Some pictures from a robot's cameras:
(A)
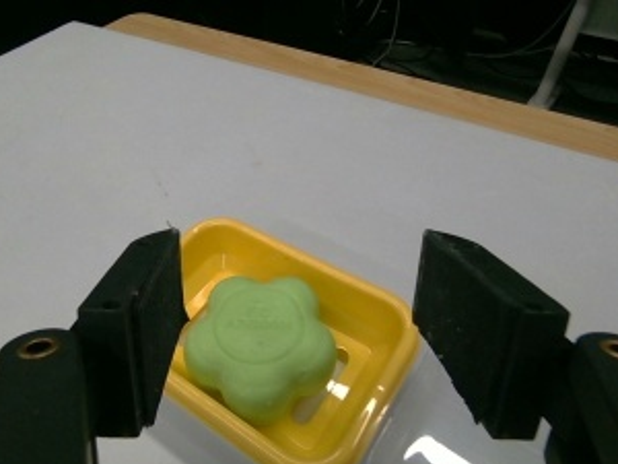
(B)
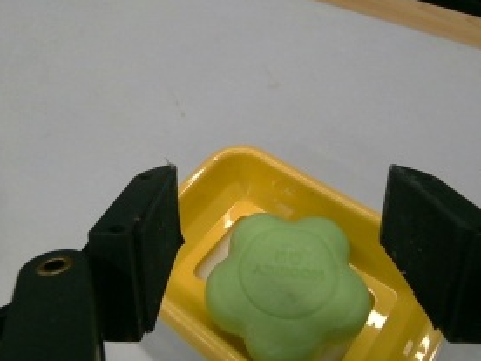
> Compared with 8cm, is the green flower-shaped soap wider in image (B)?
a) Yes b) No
b)
